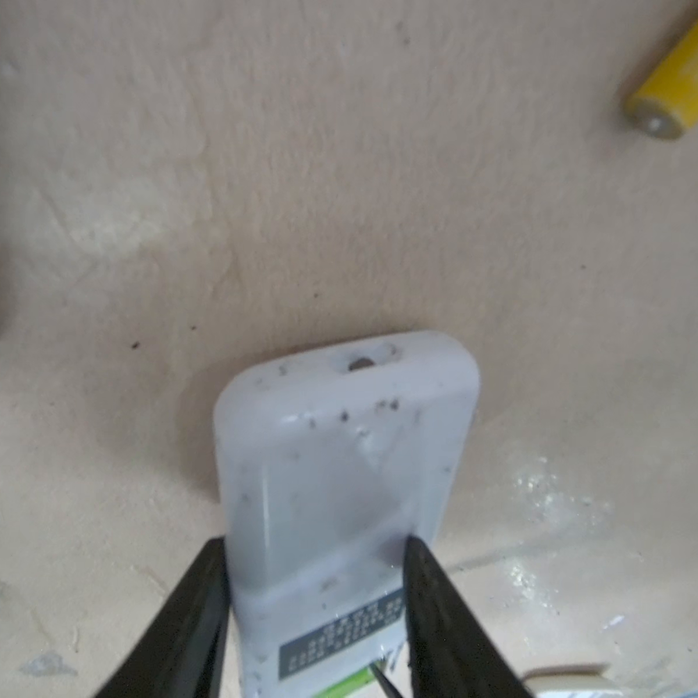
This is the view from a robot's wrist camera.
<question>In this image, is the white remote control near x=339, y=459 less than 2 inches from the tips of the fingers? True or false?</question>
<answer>True</answer>
